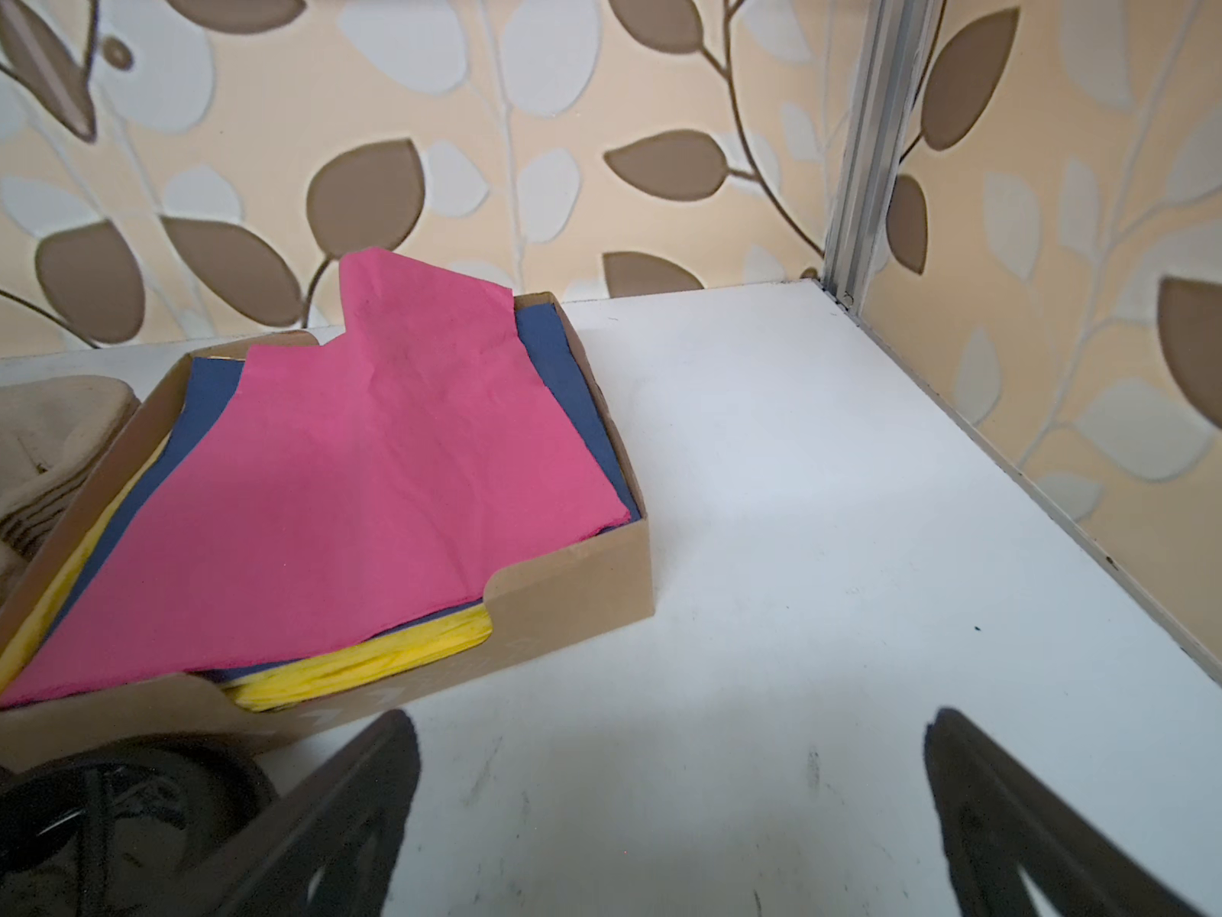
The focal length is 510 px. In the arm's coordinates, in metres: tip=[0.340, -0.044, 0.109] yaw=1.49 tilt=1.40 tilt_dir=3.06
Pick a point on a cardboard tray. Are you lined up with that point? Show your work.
Cardboard tray: pixel (573, 594)
Where the gripper would land if lowered straight down: (673, 914)
Error right in the image ≈ -0.037 m
Error up in the image ≈ 0.082 m
Image right, in the arm's axes = (cos(yaw), sin(yaw)) = (cos(1.49), sin(1.49)) = (0.081, 0.997)
Image up, in the arm's axes = (-sin(yaw), cos(yaw)) = (-0.997, 0.081)
Move = error right * image right + error up * image up = -0.037 * (0.081, 0.997) + 0.082 * (-0.997, 0.081) = (-0.085, -0.030) m
Target = tip + move = (0.340, -0.044) + (-0.085, -0.030) = (0.255, -0.074) m
Distance to move = sqrt((-0.085)^2 + (-0.030)^2) = 0.090 m
Lined up (within 0.02 m)? 0.090 >= 0.02, so no
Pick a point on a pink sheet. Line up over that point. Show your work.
Pink sheet: pixel (390, 466)
Where the gripper would land if lowered straight down: (673, 914)
Error right in the image ≈ -0.111 m
Error up in the image ≈ 0.113 m
Image right, in the arm's axes = (cos(yaw), sin(yaw)) = (cos(1.49), sin(1.49)) = (0.081, 0.997)
Image up, in the arm's axes = (-sin(yaw), cos(yaw)) = (-0.997, 0.081)
Move = error right * image right + error up * image up = -0.111 * (0.081, 0.997) + 0.113 * (-0.997, 0.081) = (-0.122, -0.102) m
Target = tip + move = (0.340, -0.044) + (-0.122, -0.102) = (0.218, -0.146) m
Distance to move = sqrt((-0.122)^2 + (-0.102)^2) = 0.159 m
Already lined up (within 0.02 m)? 0.159 >= 0.02, so no
